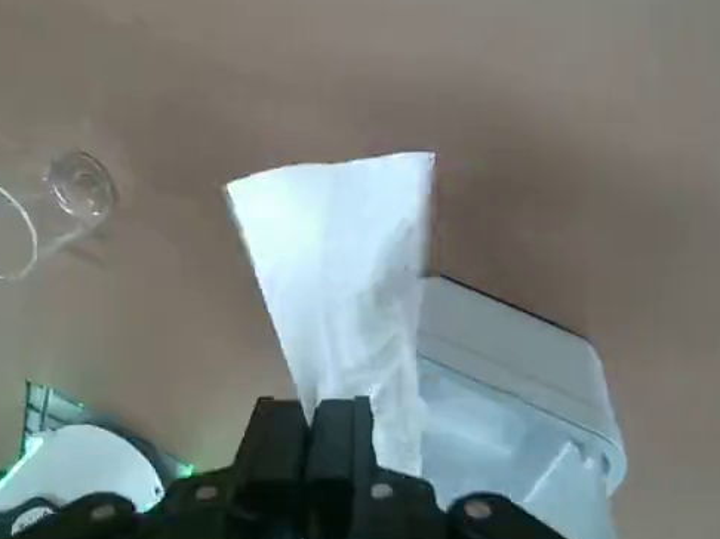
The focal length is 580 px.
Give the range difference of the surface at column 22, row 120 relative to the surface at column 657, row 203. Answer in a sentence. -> Subtracting the depth of the surface at column 657, row 203 from that of the surface at column 22, row 120 gives 0.097 m.
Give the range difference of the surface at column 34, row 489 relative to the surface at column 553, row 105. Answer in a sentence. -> Subtracting the depth of the surface at column 553, row 105 from that of the surface at column 34, row 489 gives 0.164 m.
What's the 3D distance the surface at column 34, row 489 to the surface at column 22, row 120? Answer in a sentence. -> The vector from the surface at column 34, row 489 to the surface at column 22, row 120 has a length of 0.330 m.
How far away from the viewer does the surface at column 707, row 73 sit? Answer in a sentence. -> From where the picture was taken, the surface at column 707, row 73 is about 0.329 m away.
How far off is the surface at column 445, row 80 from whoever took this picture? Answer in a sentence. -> The camera is separated from the surface at column 445, row 80 by 0.368 m.
